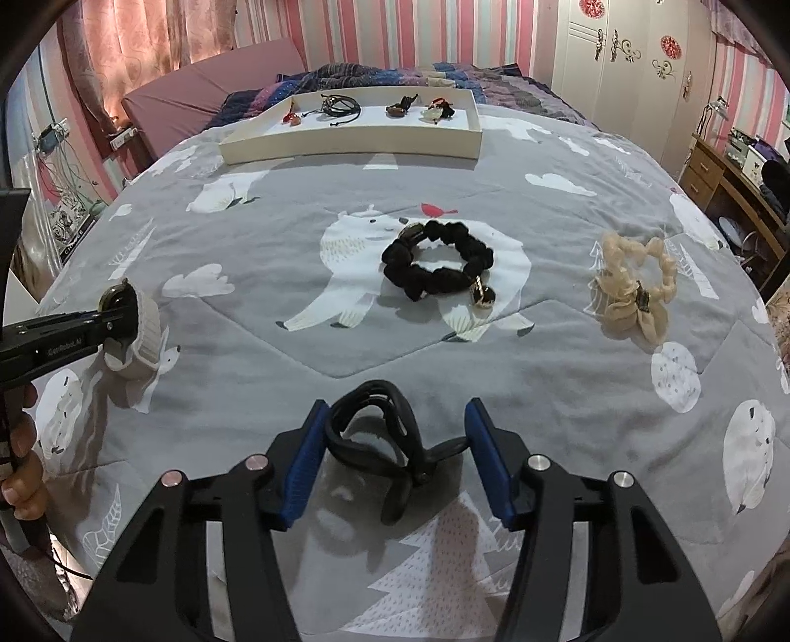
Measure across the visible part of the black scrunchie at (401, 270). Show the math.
Real span ≈ 7.0 cm
Edge pixels: (381, 257), (492, 265)
Apparent span = √((492 − 381)² + (265 − 257)²) = 111 px
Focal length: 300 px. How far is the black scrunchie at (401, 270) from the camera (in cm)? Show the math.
Distance from the camera = focal length × real span ÷ apparent span = 300 × 7.0 ÷ 111 = 18.9 cm
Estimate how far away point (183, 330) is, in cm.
17.4
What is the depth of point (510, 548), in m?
0.10
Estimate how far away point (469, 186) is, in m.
0.25
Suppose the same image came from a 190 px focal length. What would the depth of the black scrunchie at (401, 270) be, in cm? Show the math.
Distance from the camera = focal length × real span ÷ apparent span = 190 × 7.0 ÷ 111 = 12.0 cm
